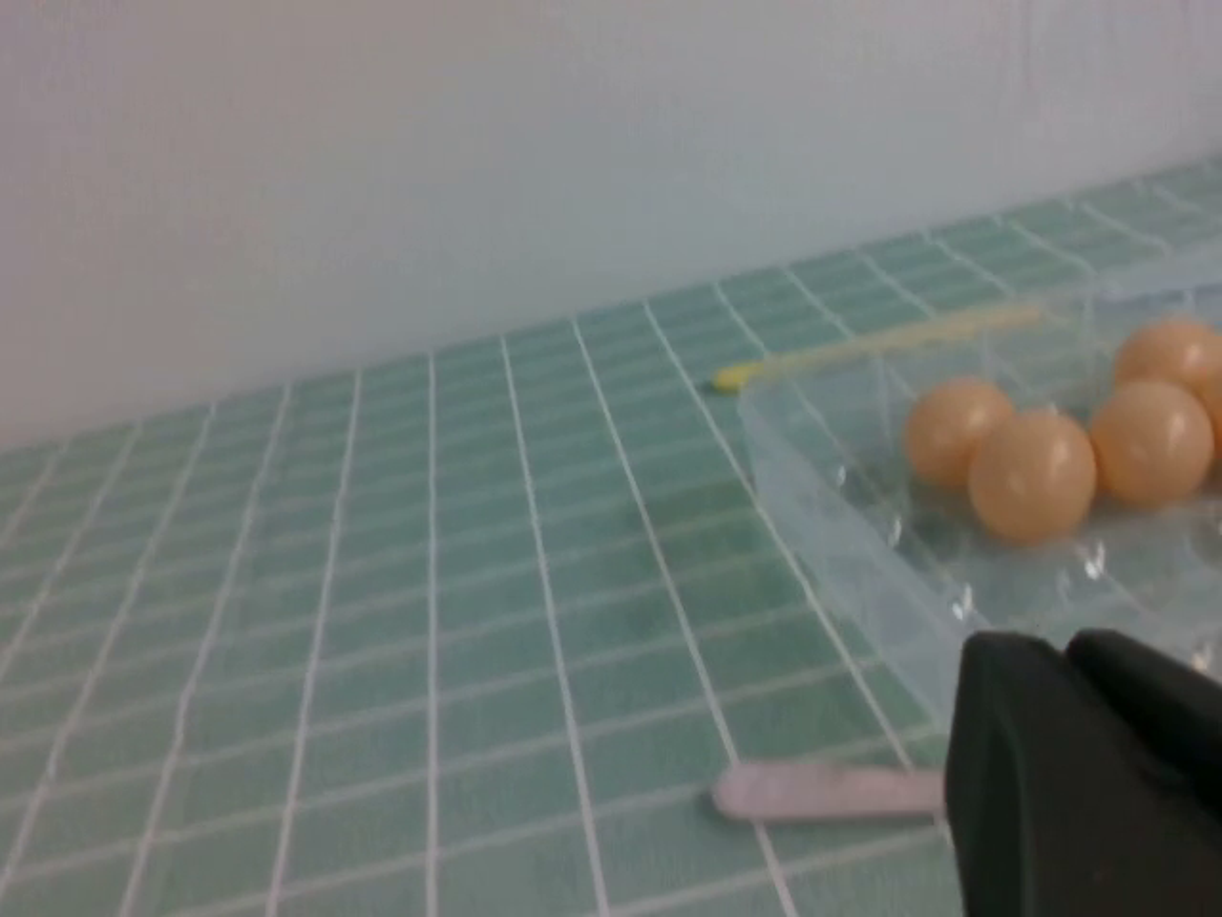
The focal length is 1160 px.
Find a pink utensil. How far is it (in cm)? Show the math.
Position in the image: (821, 788)
Edges: (826, 763), (826, 820)
Size in pixels = 820 - 763 = 57 px
Real size: about 1.7 cm
Distance = focal length * real size / size in pixels = 1160 * 1.7 / 57 = 34.6 cm
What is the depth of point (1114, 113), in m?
0.783
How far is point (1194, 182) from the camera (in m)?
0.764
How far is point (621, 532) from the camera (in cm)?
50.6
